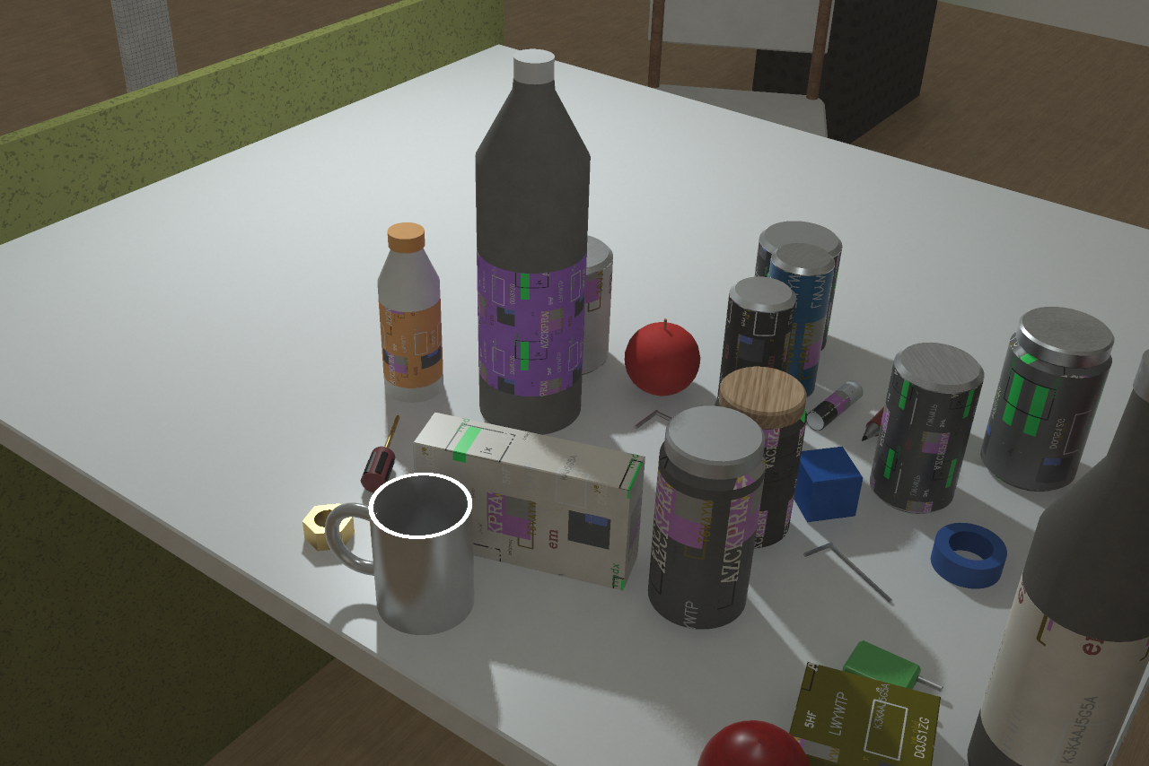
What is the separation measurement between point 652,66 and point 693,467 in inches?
91.85

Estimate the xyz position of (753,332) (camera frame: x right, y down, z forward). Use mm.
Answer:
(141, -40, 980)

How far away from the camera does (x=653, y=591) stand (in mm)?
865

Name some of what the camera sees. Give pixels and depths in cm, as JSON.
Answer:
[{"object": "jar", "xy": [1047, 398], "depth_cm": 94.7}]

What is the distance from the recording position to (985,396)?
1112 mm

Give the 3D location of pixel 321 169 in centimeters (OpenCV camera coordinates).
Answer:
(-29.7, -25.2, 146.7)

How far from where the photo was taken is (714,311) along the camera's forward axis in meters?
1.221

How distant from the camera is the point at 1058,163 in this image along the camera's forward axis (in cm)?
383.1

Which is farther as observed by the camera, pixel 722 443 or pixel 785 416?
pixel 785 416

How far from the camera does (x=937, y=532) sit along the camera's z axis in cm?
92.7

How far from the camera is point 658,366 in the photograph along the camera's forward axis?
41.72 inches

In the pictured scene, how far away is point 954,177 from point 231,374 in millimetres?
890

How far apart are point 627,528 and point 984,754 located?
0.267 m

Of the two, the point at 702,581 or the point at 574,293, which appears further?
the point at 574,293

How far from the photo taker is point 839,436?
41.56 inches

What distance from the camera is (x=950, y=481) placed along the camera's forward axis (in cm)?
95.8

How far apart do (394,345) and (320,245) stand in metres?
0.308

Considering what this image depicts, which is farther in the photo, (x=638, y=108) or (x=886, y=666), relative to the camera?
(x=638, y=108)
